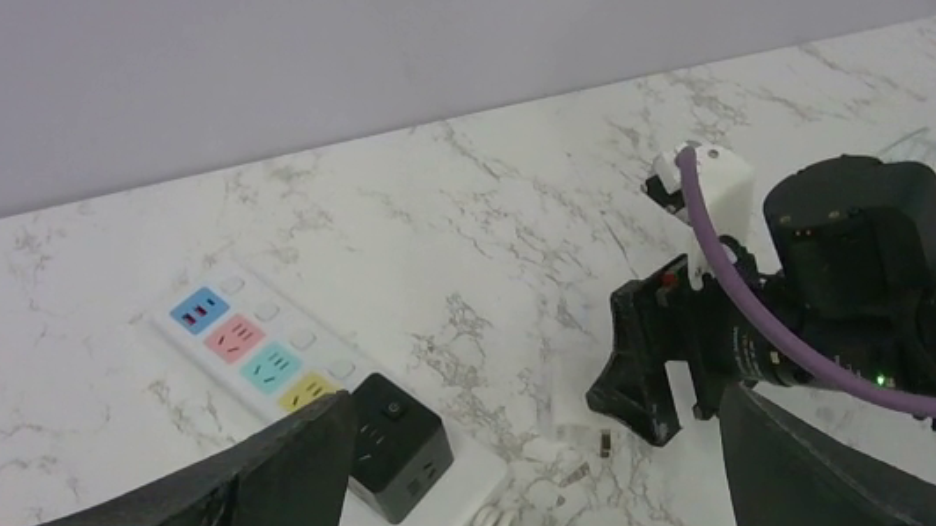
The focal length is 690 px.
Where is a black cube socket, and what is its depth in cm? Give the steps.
Pixel: (402, 460)
Edge pixels: (353, 484), (423, 405)
Size in pixels = sqrt((423 - 353)^2 + (484 - 405)^2) = 106 px
Actual size ≈ 6.0 cm
Distance from the camera = focal length * actual size / size in pixels = 690 * 6.0 / 106 = 39.1 cm
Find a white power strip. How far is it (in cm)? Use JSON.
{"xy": [254, 342], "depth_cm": 51.2}
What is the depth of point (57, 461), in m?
0.488
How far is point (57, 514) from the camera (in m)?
0.466
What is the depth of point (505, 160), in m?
0.668
